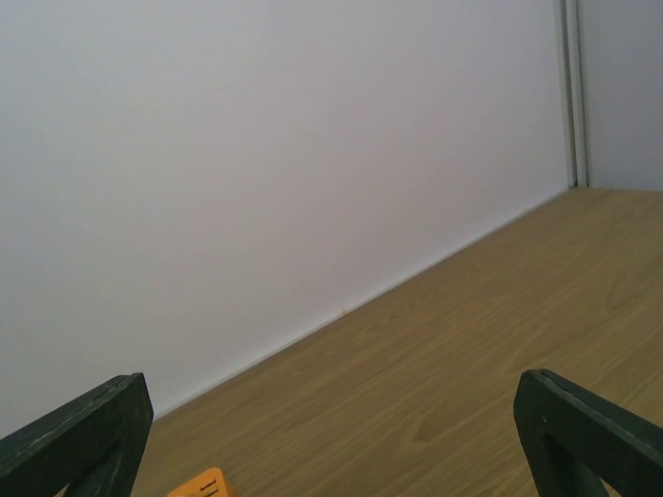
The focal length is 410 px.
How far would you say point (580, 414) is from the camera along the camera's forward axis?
0.072 meters

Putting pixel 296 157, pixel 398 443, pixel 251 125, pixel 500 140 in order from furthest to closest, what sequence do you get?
1. pixel 500 140
2. pixel 296 157
3. pixel 251 125
4. pixel 398 443

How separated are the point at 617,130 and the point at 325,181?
1.729 feet

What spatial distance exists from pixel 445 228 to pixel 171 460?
0.485m

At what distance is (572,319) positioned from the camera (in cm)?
41.4

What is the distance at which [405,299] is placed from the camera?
54.3cm

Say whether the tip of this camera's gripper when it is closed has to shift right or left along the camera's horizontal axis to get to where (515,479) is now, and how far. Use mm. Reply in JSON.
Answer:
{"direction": "right", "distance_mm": 129}

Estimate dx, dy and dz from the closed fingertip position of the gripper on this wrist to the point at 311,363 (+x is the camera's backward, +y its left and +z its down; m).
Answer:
(-0.380, 0.023, 0.096)

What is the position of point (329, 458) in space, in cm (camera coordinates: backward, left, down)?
(-34.6, 0.0, 17.6)

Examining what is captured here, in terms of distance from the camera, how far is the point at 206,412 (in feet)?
1.475

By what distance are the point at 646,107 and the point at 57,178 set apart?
812 mm

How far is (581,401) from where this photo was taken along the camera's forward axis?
76mm

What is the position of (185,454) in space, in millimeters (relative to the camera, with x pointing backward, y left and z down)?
(-400, 143, 200)

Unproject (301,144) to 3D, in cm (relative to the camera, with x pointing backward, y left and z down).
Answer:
(-50.1, 3.5, -13.3)

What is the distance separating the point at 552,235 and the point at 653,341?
0.835 feet

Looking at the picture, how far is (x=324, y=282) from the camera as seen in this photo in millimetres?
559

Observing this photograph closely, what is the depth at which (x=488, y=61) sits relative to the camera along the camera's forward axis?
61.2cm

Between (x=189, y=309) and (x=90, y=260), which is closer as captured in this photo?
(x=90, y=260)

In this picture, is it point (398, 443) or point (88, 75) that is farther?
point (88, 75)

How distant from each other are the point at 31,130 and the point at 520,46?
0.671 metres

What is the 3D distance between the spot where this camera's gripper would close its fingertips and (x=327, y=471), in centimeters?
27.9

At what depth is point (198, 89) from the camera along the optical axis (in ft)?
1.417

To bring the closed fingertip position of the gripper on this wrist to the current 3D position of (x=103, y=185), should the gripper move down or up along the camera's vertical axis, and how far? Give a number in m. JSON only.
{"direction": "up", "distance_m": 0.102}

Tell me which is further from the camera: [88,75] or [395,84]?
[395,84]

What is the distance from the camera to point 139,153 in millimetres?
419

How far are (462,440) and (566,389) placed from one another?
0.912 feet

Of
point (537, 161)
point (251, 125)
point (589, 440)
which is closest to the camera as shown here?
point (589, 440)
